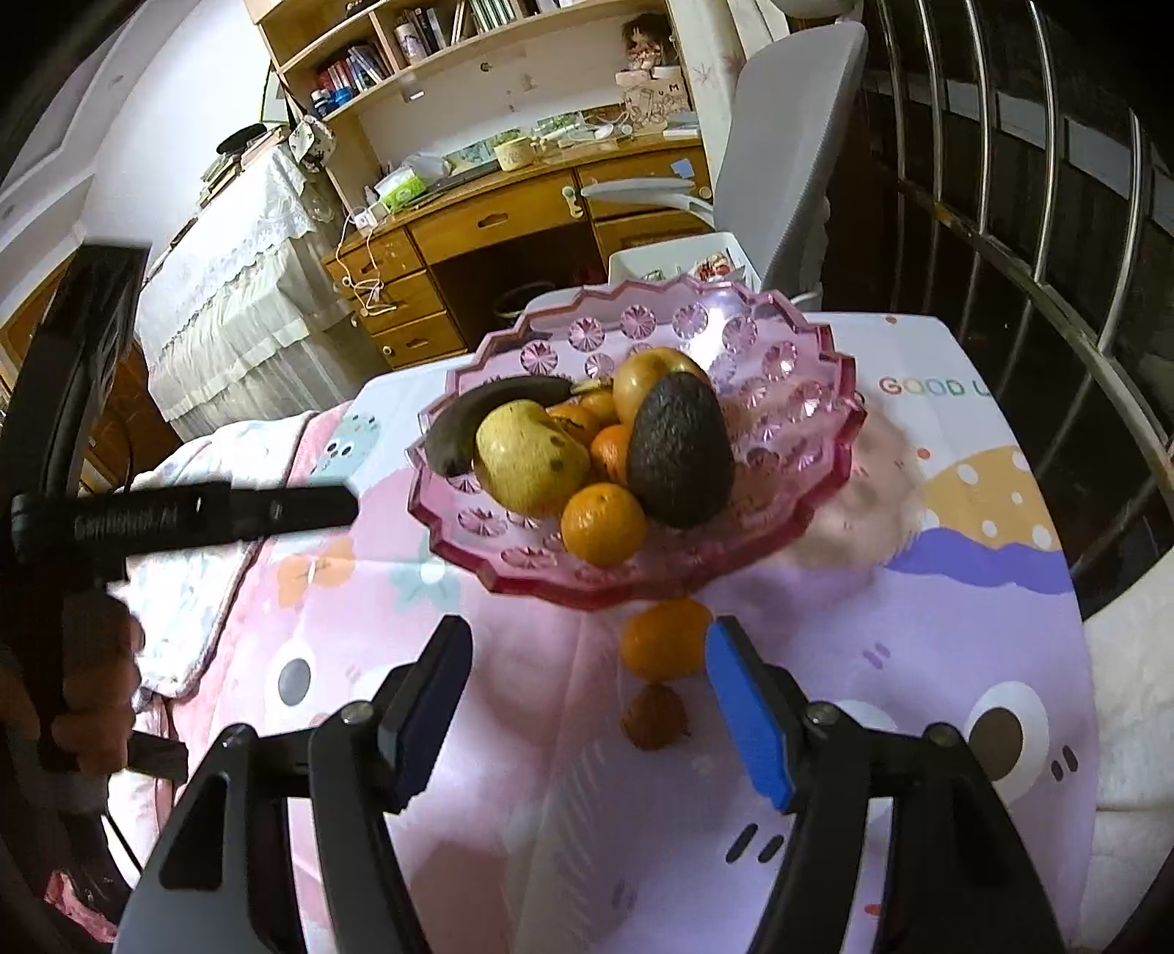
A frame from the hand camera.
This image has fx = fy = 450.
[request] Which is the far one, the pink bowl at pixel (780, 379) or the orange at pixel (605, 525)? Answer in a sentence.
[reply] From the camera's viewpoint, the farther of the pink bowl at pixel (780, 379) and the orange at pixel (605, 525) is the pink bowl.
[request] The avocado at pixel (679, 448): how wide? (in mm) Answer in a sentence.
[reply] The estimated width of the avocado at pixel (679, 448) is 50 mm.
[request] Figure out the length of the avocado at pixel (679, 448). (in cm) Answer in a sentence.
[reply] End to end, the avocado at pixel (679, 448) spans about 7.6 cm.
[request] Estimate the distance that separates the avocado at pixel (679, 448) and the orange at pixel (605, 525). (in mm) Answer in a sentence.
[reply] A straight line from the avocado at pixel (679, 448) to the orange at pixel (605, 525) would be 48 mm long.
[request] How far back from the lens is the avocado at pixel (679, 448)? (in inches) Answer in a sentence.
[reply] From the lens, the avocado at pixel (679, 448) is about 7.9 in away.
